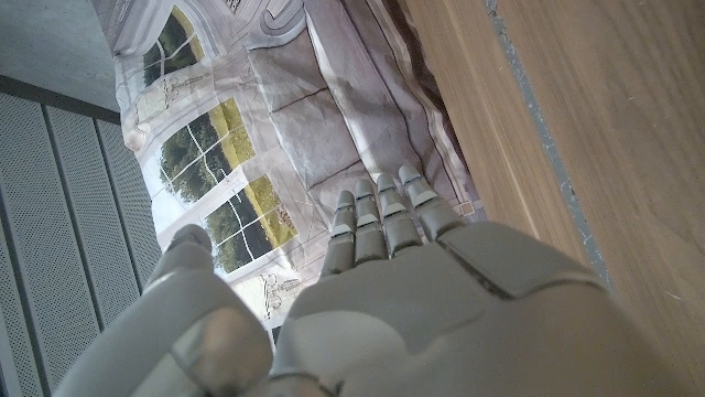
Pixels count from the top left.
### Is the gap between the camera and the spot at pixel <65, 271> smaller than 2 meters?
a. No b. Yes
b. Yes

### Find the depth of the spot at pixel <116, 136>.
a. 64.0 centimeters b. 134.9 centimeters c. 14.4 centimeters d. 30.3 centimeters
b. 134.9 centimeters

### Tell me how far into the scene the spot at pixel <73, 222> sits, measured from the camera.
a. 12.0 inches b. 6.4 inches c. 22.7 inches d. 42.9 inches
d. 42.9 inches

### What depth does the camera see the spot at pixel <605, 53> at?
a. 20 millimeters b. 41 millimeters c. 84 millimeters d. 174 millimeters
d. 174 millimeters

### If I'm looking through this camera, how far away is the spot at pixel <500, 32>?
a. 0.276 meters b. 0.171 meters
a. 0.276 meters

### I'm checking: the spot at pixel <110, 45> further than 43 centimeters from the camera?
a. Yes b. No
a. Yes

